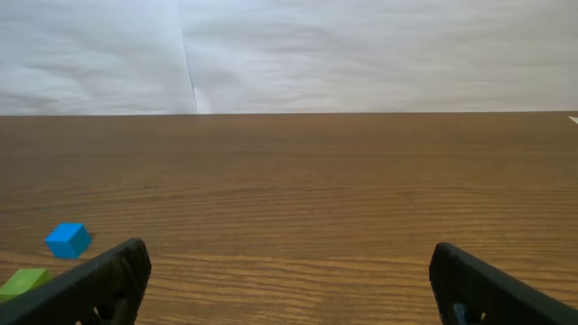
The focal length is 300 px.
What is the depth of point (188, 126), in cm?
59.5
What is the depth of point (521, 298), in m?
0.06
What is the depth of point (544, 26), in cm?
51.9
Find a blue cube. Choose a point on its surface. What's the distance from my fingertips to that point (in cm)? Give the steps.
Where the fingertips would meet: at (288, 256), depth: about 9.9 cm
Blue cube: at (67, 239), depth: about 30.9 cm
Ahead = object depth - fingertip depth = 30.9 - 9.9 = 21.0 cm
Right of the fingertips: about -23.2 cm
Down from the fingertips: about 4.8 cm
Straight-line distance = sqrt(ahead^2 + right^2 + down^2) = sqrt(21.0^2 + (-23.2)^2 + 4.8^2) = 31.7 cm
